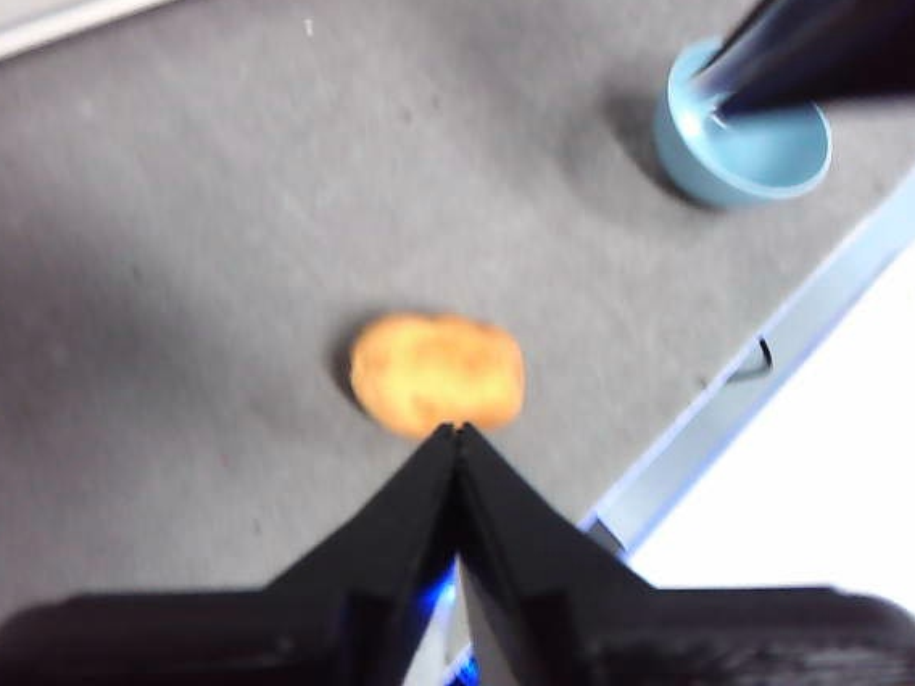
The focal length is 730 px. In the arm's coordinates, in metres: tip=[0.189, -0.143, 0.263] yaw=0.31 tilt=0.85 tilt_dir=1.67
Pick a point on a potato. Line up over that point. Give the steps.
Potato: pixel (422, 371)
Where the gripper would land: (334, 602)
Error right in the picture ≈ 0.034 m
Error up in the picture ≈ 0.107 m
Picture right, in the arm's axes = (cos(yaw), sin(yaw)) = (cos(0.31), sin(0.31)) = (0.952, 0.305)
Picture up, in the arm's axes = (-sin(yaw), cos(yaw)) = (-0.305, 0.952)
Move = error right × picture right + error up × picture up = 0.034 × (0.952, 0.305) + 0.107 × (-0.305, 0.952) = (0.000, 0.112) m
New position = tip + move = (0.189, -0.143) + (0.000, 0.112) = (0.189, -0.031) m
Distance to move = √(0.000² + 0.112²) = 0.112 m
Lined up to begin with (within 0.02 m)? 0.112 ≥ 0.02, so no
